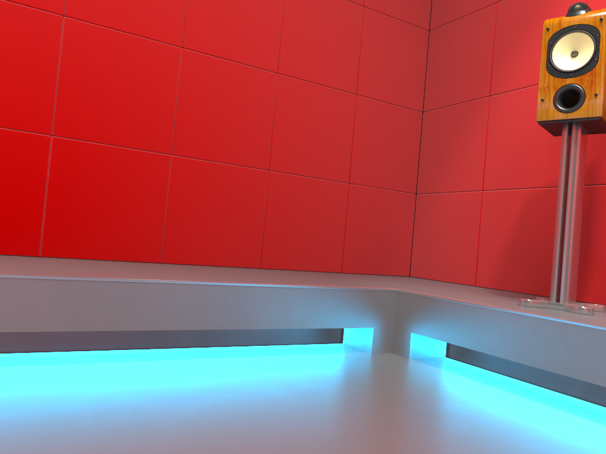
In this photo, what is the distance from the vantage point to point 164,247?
240 centimetres

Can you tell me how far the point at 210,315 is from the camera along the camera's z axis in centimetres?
167

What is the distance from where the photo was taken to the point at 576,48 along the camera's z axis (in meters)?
1.79

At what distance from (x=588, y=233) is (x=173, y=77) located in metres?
1.95

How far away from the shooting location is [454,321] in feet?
5.89

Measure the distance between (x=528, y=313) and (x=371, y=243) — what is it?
4.86ft

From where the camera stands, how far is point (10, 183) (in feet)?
6.83

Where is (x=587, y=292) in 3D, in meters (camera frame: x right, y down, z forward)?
(1.20, 0.28, 2.21)

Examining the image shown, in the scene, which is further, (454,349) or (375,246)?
(375,246)

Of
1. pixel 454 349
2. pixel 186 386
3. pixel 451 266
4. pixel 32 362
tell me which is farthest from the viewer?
pixel 451 266

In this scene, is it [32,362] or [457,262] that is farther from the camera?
[457,262]

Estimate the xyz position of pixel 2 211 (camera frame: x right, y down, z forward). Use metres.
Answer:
(-1.19, -0.06, 2.07)

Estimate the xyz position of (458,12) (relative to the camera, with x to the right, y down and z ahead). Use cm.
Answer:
(89, -122, 299)

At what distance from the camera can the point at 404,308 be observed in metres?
2.02

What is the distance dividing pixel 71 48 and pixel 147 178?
61 cm

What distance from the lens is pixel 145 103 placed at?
2.34m

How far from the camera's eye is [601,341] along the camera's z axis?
1.36 m

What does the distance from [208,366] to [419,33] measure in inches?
95.9

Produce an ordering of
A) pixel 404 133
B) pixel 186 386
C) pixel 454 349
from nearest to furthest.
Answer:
pixel 186 386
pixel 454 349
pixel 404 133

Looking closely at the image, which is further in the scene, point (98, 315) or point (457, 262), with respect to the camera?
point (457, 262)

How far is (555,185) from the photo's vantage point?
7.81 feet

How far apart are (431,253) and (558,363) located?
61.9 inches

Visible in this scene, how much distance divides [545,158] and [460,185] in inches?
20.3
